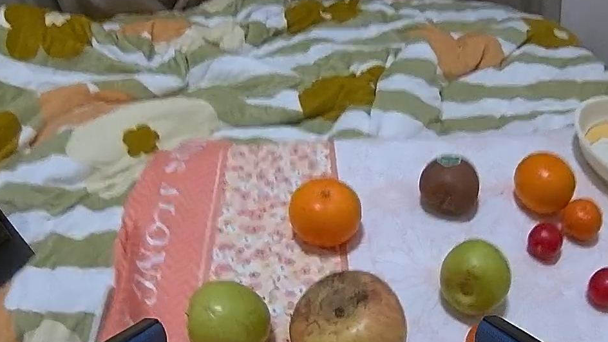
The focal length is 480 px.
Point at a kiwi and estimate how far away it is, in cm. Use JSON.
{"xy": [448, 189], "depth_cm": 39.5}
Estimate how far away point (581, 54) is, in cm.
105.0
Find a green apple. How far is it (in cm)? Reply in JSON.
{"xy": [229, 318], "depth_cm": 29.2}
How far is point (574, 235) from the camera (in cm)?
37.7
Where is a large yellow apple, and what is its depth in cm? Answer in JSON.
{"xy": [347, 328], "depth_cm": 26.6}
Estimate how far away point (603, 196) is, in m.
0.426
